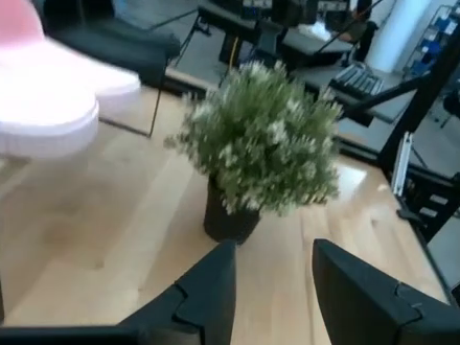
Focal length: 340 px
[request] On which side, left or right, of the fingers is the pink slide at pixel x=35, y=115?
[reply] left
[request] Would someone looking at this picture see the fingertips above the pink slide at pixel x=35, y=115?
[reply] no
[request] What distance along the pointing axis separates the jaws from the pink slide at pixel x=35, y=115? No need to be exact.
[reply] approximately 128 mm
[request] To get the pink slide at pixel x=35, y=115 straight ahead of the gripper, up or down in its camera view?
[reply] up
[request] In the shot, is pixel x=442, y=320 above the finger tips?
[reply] no
